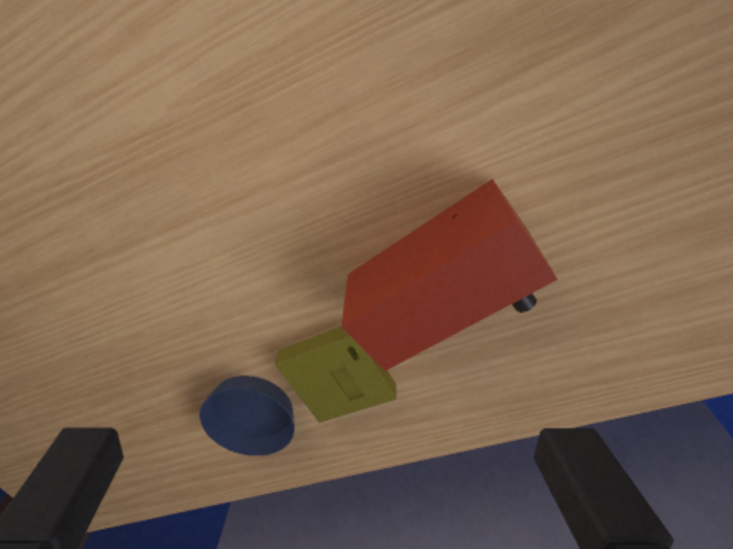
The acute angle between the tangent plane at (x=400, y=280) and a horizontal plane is 89°.
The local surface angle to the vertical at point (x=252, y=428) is 88°.
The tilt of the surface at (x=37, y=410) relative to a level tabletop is 0°.
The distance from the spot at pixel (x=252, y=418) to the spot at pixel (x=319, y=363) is 13.0 cm.
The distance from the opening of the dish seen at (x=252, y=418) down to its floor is 2.1 cm.
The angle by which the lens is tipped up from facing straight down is 31°.
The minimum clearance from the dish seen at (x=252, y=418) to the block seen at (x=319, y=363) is 1.9 cm.
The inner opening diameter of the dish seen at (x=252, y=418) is 9.8 cm.
